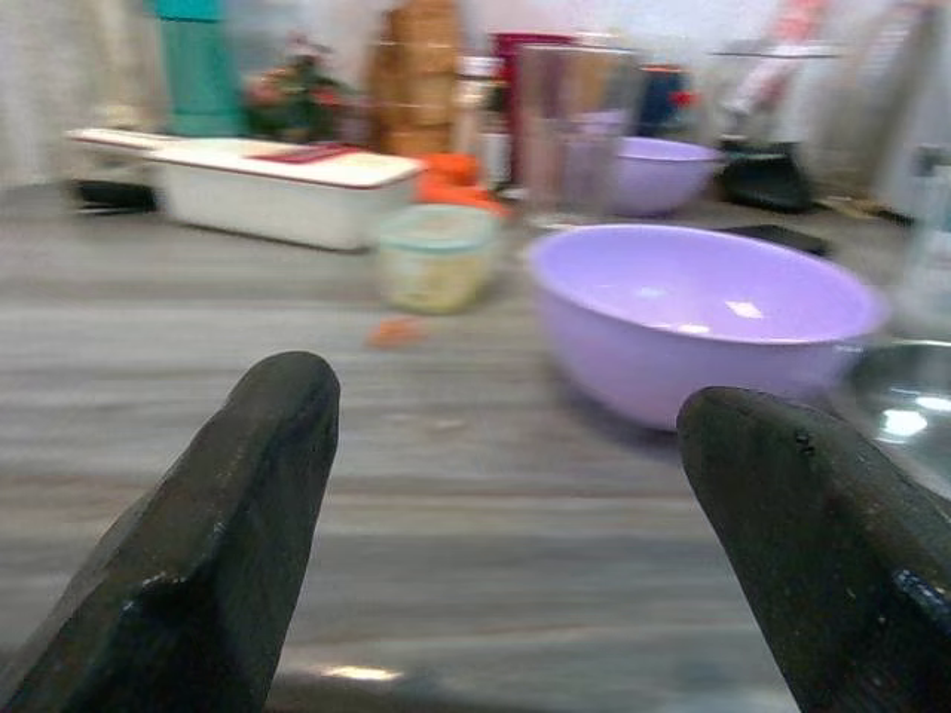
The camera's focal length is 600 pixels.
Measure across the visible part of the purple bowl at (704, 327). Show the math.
True size ≈ 12.1 cm
Edges: (546, 327), (877, 327)
Size in pixels = 877 - 546 = 331 px
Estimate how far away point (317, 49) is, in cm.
63.0
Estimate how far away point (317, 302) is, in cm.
36.4
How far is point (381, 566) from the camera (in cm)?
18.5
